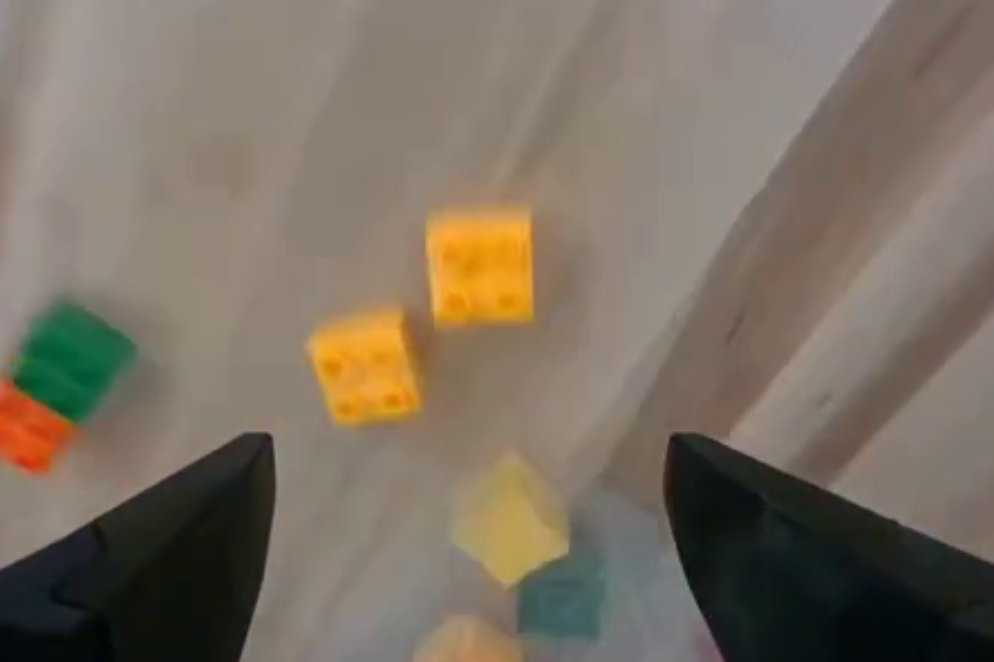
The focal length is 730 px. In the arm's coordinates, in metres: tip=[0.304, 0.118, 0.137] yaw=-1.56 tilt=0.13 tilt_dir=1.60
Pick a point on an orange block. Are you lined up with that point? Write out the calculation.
Orange block: at (21, 430)
Spot straight below the gripper: (498, 271)
Gap right in the picture ≈ -0.170 m
Gap up in the picture ≈ -0.062 m
Picture right, in the arm's axes = (cos(yaw), sin(yaw)) = (cos(-1.56), sin(-1.56)) = (0.011, -1.000)
Picture up, in the arm's axes = (-sin(yaw), cos(yaw)) = (1.000, 0.011)
Move = gap right × picture right + gap up × picture up = -0.170 × (0.011, -1.000) + (-0.062) × (1.000, 0.011) = (-0.064, 0.169) m
Target = tip + move = (0.304, 0.118) + (-0.064, 0.169) = (0.240, 0.287) m
Distance to move = √((-0.064)² + 0.169²) = 0.181 m
Lined up (within 0.02 m)? 0.181 ≥ 0.02, so no
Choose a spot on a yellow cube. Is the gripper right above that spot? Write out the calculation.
Yellow cube: at (480, 240)
Spot straight below the gripper: (498, 271)
Gap right in the picture ≈ -0.006 m
Gap up in the picture ≈ 0.010 m
Picture right, in the arm's axes = (cos(yaw), sin(yaw)) = (cos(-1.56), sin(-1.56)) = (0.011, -1.000)
Picture up, in the arm's axes = (-sin(yaw), cos(yaw)) = (1.000, 0.011)
Move = gap right × picture right + gap up × picture up = -0.006 × (0.011, -1.000) + 0.010 × (1.000, 0.011) = (0.010, 0.006) m
Target = tip + move = (0.304, 0.118) + (0.010, 0.006) = (0.314, 0.124) m
Distance to move = √(0.010² + 0.006²) = 0.012 m
Lined up (within 0.02 m)? 0.012 < 0.02, so yes
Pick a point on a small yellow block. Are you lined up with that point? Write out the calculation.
Small yellow block: at (509, 508)
Spot straight below the gripper: (498, 271)
Gap right in the picture ≈ 0.006 m
Gap up in the picture ≈ -0.080 m
Picture right, in the arm's axes = (cos(yaw), sin(yaw)) = (cos(-1.56), sin(-1.56)) = (0.011, -1.000)
Picture up, in the arm's axes = (-sin(yaw), cos(yaw)) = (1.000, 0.011)
Move = gap right × picture right + gap up × picture up = 0.006 × (0.011, -1.000) + (-0.080) × (1.000, 0.011) = (-0.080, -0.007) m
Target = tip + move = (0.304, 0.118) + (-0.080, -0.007) = (0.224, 0.111) m
Distance to move = √((-0.080)² + (-0.007)²) = 0.080 m
Lined up (within 0.02 m)? 0.080 ≥ 0.02, so no
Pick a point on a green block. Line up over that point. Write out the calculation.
Green block: at (77, 352)
Spot straight below the gripper: (498, 271)
Gap right in the picture ≈ -0.146 m
Gap up in the picture ≈ -0.032 m
Picture right, in the arm's axes = (cos(yaw), sin(yaw)) = (cos(-1.56), sin(-1.56)) = (0.011, -1.000)
Picture up, in the arm's axes = (-sin(yaw), cos(yaw)) = (1.000, 0.011)
Move = gap right × picture right + gap up × picture up = -0.146 × (0.011, -1.000) + (-0.032) × (1.000, 0.011) = (-0.034, 0.146) m
Target = tip + move = (0.304, 0.118) + (-0.034, 0.146) = (0.270, 0.264) m
Distance to move = √((-0.034)² + 0.146²) = 0.150 m
Already lined up (within 0.02 m)? 0.150 ≥ 0.02, so no
